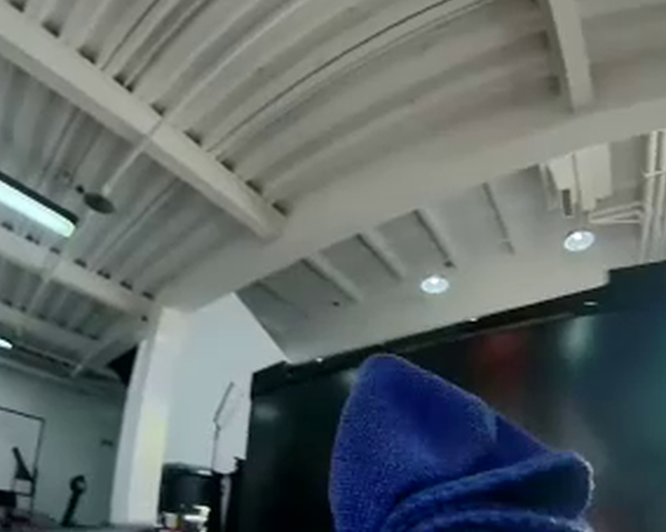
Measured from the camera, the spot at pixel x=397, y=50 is 165 centimetres away.
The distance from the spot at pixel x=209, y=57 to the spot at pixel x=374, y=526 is 209 centimetres.
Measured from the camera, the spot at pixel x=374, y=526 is 8 centimetres away.
